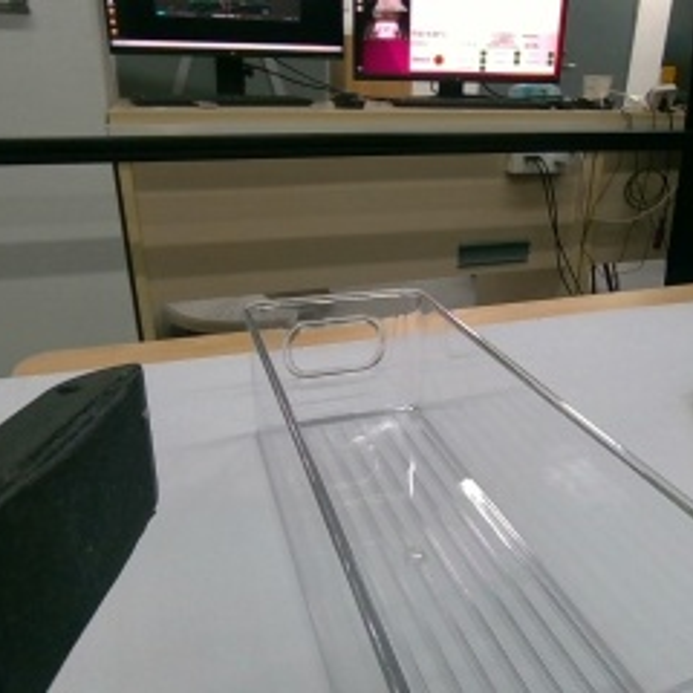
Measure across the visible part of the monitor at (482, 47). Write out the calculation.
Physical size: about 59.8 cm
Endpoints: (353, 47), (561, 47)
Apparent size = 561 - 353 = 208 px
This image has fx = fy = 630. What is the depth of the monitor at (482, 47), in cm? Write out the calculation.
Depth = focal length * physical size / apparent size = 630 * 59.8 / 208 = 181.1 cm
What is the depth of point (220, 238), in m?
1.454
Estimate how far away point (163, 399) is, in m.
0.384
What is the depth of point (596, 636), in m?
0.221
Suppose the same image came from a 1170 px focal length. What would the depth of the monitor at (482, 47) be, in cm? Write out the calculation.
Depth = focal length * physical size / apparent size = 1170 * 59.8 / 208 = 336.4 cm
